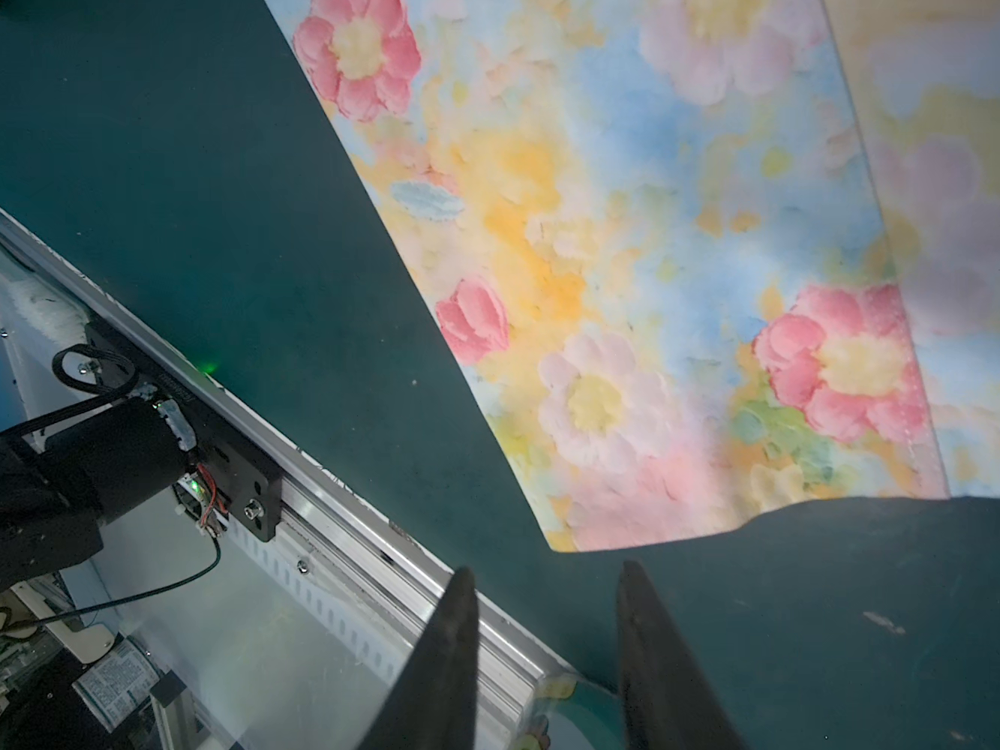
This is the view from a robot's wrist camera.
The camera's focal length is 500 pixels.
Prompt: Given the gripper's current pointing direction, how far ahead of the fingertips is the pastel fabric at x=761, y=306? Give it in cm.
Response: Approx. 6.7cm.

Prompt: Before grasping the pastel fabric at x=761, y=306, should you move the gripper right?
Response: Yes.

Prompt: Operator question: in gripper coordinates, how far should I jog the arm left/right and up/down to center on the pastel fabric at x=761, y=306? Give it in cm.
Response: Right 6.6cm and up 2.3cm.

